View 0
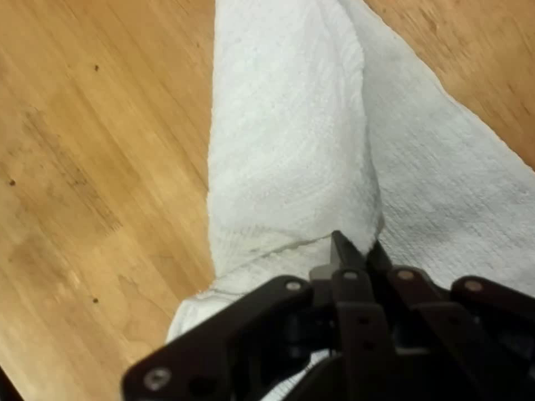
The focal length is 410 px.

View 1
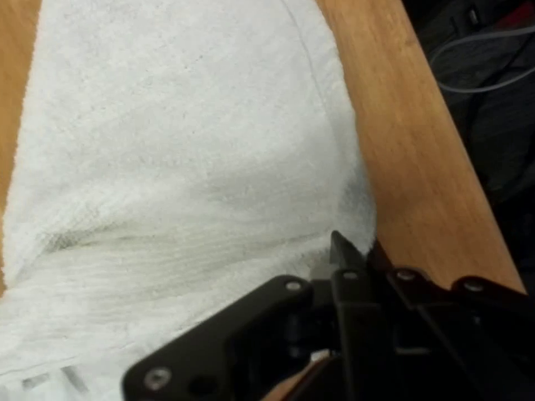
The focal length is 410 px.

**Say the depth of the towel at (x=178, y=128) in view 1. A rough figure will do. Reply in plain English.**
Depth: 251 mm.

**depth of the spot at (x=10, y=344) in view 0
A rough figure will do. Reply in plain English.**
Approximately 437 mm.

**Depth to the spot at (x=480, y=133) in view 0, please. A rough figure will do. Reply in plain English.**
270 mm, roughly.

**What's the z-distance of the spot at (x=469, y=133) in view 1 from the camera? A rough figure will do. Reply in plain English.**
Depth: 1029 mm.

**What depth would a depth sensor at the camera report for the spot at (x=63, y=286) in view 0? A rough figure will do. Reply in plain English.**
Approximately 401 mm.

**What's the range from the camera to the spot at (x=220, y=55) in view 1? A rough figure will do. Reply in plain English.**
Roughly 249 mm.

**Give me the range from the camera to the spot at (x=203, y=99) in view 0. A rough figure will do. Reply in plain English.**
Its depth is about 333 mm.

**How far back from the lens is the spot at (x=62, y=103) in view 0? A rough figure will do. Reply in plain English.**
I'd estimate 372 mm.

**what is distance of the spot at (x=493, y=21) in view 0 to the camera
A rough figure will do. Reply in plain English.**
It's about 265 mm away.

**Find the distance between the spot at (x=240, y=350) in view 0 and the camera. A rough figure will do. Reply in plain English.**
Depth: 97 mm.

